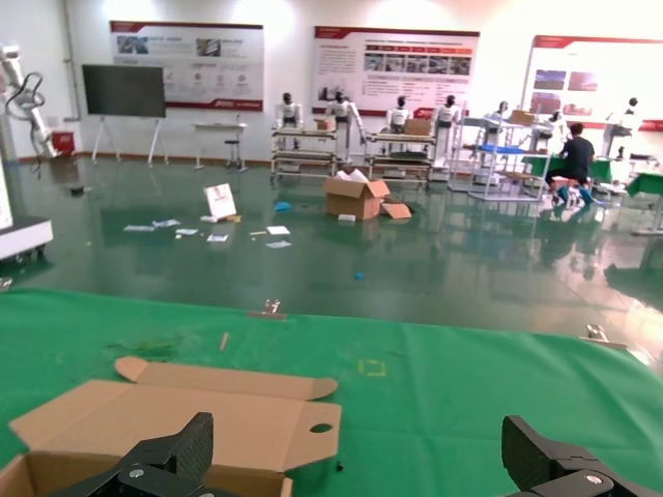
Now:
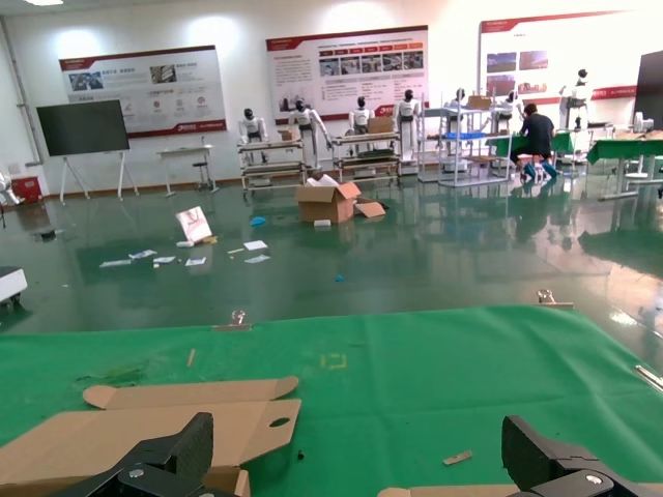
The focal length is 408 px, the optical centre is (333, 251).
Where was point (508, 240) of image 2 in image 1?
[529, 261]
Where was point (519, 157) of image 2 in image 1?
[554, 179]
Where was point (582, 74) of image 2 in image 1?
[633, 102]
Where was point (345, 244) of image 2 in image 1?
[366, 242]
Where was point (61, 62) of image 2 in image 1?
[111, 23]
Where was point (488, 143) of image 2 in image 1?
[524, 160]
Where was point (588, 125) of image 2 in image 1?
[631, 156]
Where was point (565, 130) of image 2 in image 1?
[605, 158]
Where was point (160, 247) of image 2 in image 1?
[183, 219]
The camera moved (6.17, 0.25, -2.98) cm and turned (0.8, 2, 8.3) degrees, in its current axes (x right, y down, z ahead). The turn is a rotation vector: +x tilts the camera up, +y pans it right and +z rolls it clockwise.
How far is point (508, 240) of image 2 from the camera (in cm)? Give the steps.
Match in image 1: (529, 261)
Lens distortion: small
Corrected for the turn = (529, 261) rotated by (-0.8, -2, -8.3) degrees = (512, 240)
Shift in x = 512 - 508 = 4 px, too small to triangulate
Estimated depth: about 372.1 cm
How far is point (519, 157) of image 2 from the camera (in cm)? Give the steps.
Match in image 1: (554, 179)
Lens distortion: small
Corrected for the turn = (554, 179) rotated by (-0.8, -2, -8.3) degrees = (523, 157)
Shift in x = 523 - 519 = 4 px, too small to triangulate
Estimated depth: about 591.2 cm
